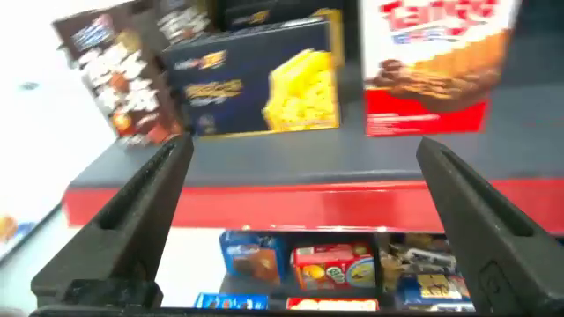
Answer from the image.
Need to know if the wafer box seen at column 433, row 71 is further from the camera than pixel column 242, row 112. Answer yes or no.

No

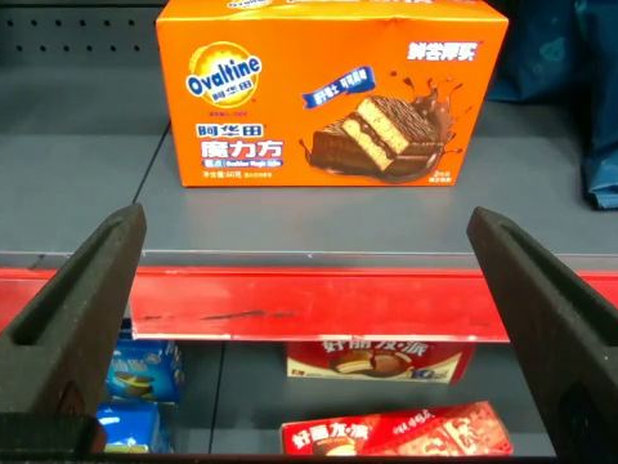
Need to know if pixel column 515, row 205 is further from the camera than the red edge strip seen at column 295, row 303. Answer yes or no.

Yes

